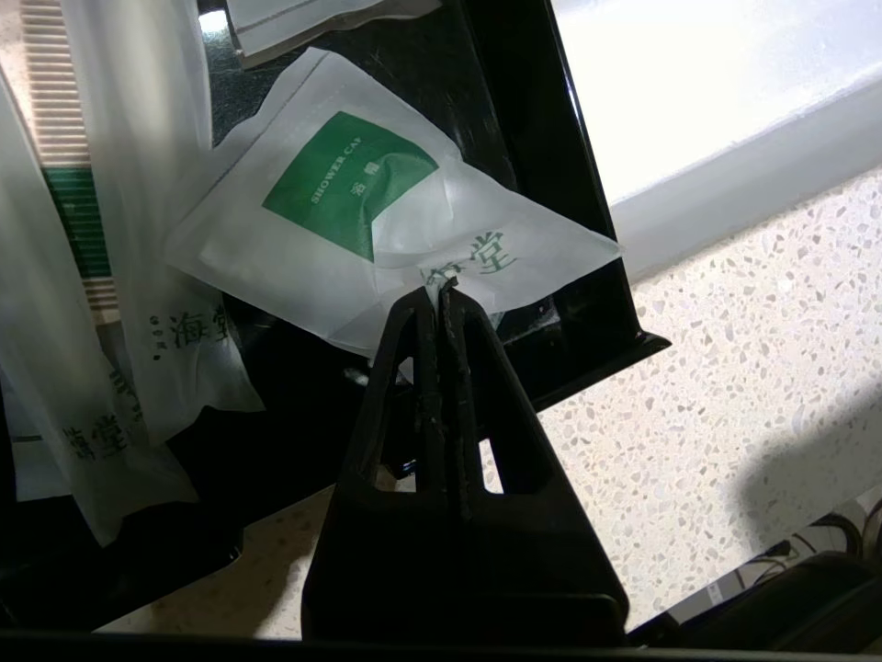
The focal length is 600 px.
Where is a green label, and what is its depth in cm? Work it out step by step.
Position in the image: (358, 164)
Endpoints: (316, 233), (388, 130)
Size in pixels = √((388 - 316)² + (233 - 130)²) = 126 px
Physical size ≈ 3.3 cm
Distance from the camera = focal length × physical size / size in pixels = 600 × 3.3 / 126 = 15.7 cm
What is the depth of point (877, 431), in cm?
25.3
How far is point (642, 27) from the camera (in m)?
0.23
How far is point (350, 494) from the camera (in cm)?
8.3
